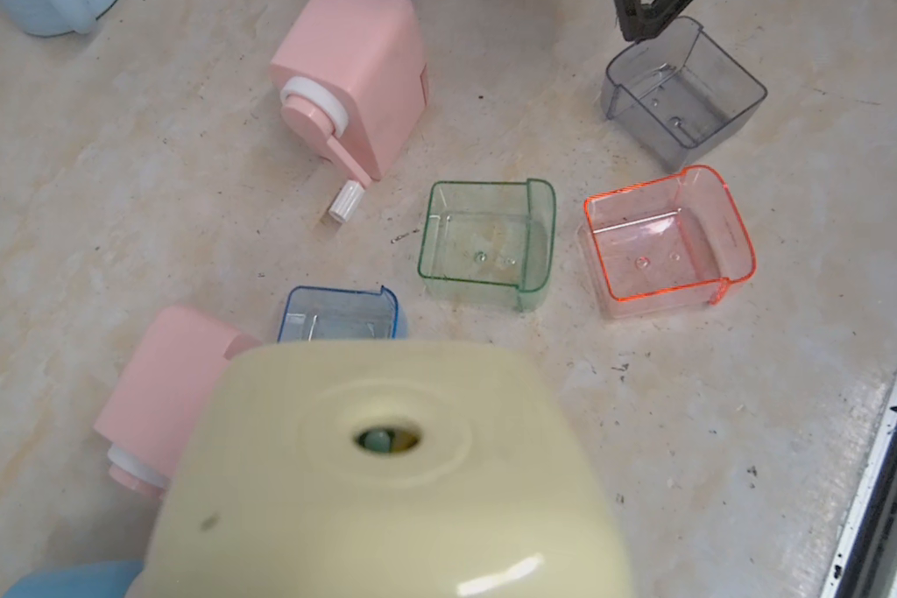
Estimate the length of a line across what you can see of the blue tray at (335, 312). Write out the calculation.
Real size: about 5.9 cm
Opposite edges: (282, 314), (400, 311)
Size in the image = sqrt((400 - 282)^2 + (314 - 311)^2) = 118 px
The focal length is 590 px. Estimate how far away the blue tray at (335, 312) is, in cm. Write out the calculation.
Depth = focal length * real size / size in the image = 590 * 5.9 / 118 = 29.5 cm
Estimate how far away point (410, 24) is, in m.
0.29
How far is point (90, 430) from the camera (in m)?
0.30
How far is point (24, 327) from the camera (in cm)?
32.9
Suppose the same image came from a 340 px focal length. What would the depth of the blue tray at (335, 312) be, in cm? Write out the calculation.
Depth = focal length * real size / size in the image = 340 * 5.9 / 118 = 17.0 cm
